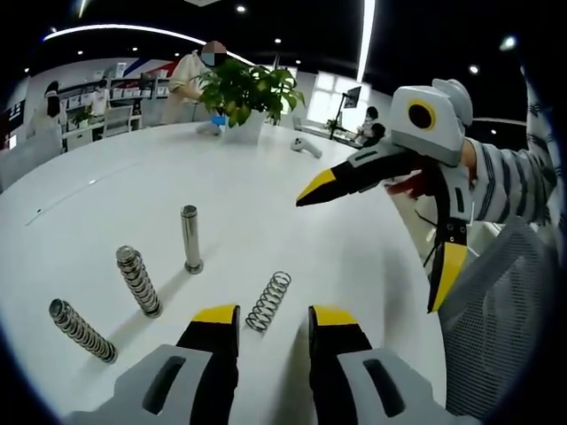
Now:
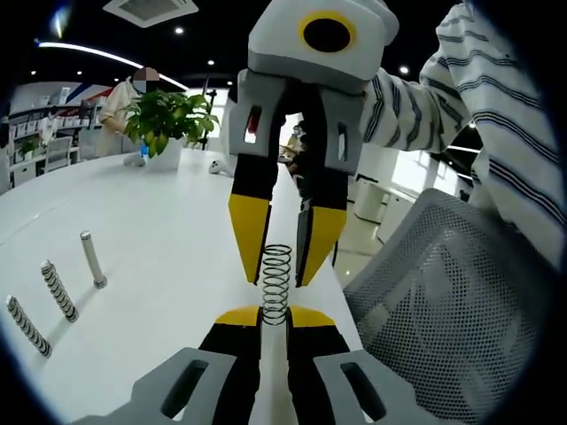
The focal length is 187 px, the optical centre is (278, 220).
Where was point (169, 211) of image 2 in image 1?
[262, 187]
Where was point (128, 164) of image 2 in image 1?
[201, 132]
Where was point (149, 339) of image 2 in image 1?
[265, 343]
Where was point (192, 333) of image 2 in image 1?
hidden
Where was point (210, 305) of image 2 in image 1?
[330, 303]
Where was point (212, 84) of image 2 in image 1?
[281, 62]
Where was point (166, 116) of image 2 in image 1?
[250, 87]
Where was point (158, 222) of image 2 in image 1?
[253, 198]
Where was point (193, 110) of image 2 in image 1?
[278, 84]
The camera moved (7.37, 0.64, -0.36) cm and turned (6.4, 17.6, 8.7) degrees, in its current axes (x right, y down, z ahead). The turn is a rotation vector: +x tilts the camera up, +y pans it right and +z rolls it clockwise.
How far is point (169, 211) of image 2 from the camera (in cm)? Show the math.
In image 1: (262, 187)
Lens distortion: too large to triangulate
Depth ≈ 31.1 cm
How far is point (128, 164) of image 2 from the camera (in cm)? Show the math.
In image 1: (201, 132)
Lens distortion: too large to triangulate
Depth ≈ 60.2 cm
